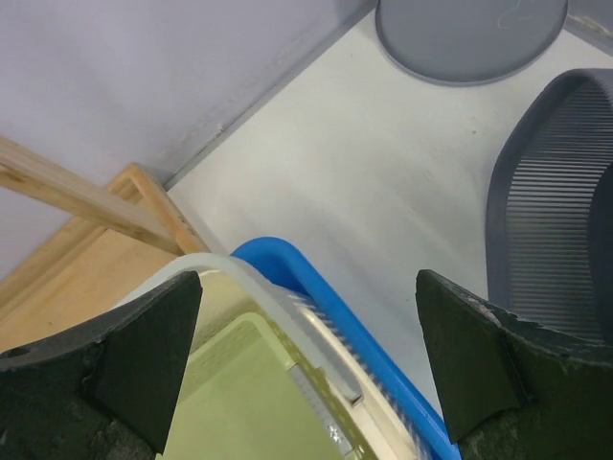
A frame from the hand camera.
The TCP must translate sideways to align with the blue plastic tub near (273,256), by 34 millimetres to the left.
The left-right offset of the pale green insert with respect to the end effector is 77 millimetres to the left.
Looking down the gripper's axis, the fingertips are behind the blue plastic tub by 129 millimetres.
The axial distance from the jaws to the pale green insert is 34 millimetres.
